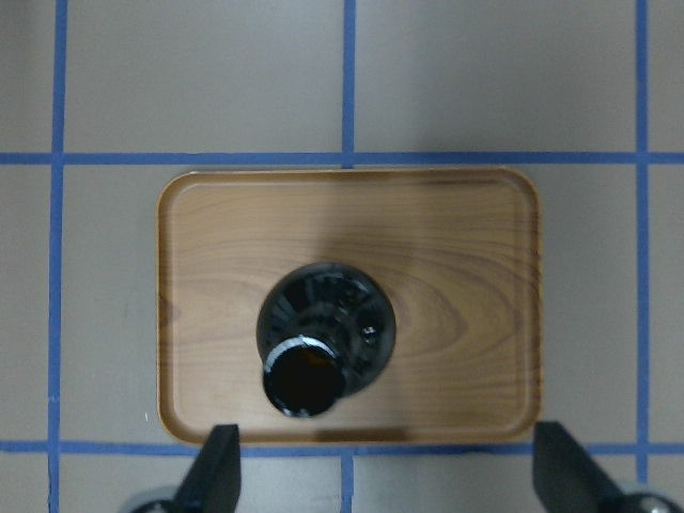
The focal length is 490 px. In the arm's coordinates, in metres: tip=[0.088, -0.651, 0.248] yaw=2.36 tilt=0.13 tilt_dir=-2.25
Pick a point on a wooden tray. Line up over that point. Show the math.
Wooden tray: at (445, 237)
Going straight down, the gripper lands at: (372, 376)
Offset right in the picture ≈ 0.067 m
Offset up in the picture ≈ 0.079 m
Picture right, in the arm's axes = (cos(yaw), sin(yaw)) = (cos(2.36), sin(2.36)) = (-0.710, 0.704)
Picture up, in the arm's axes = (-sin(yaw), cos(yaw)) = (-0.704, -0.710)
Move = offset right × picture right + offset up × picture up = 0.067 × (-0.710, 0.704) + 0.079 × (-0.704, -0.710) = (-0.103, -0.009) m
Goal = tip + move = (0.088, -0.651) + (-0.103, -0.009) = (-0.015, -0.660) m
Distance to move = √((-0.103)² + (-0.009)²) = 0.103 m
Lined up before the move (within 0.02 m)? 0.103 ≥ 0.02, so no
